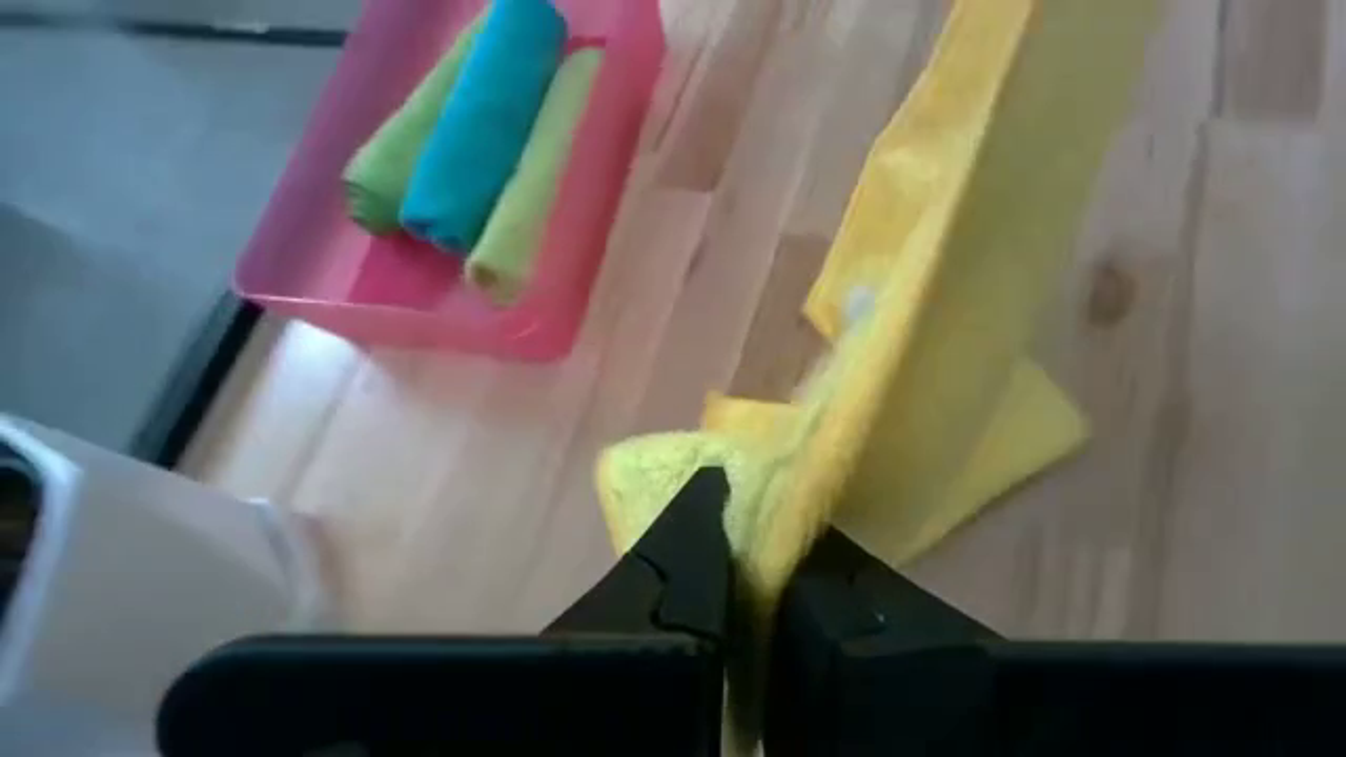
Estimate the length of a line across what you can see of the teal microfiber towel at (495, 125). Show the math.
True size ≈ 4.9 cm
Endpoints: (445, 102), (527, 140)
Apparent size = √((527 - 445)² + (140 - 102)²) = 90 px
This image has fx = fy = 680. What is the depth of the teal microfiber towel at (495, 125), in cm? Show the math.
Distance from the camera = focal length × true size / apparent size = 680 × 4.9 / 90 = 37.0 cm
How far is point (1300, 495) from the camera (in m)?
0.253
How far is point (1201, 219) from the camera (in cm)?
30.3
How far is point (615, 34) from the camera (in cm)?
37.1
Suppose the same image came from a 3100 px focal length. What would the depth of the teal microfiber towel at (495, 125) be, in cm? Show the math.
Distance from the camera = focal length × true size / apparent size = 3100 × 4.9 / 90 = 168.8 cm
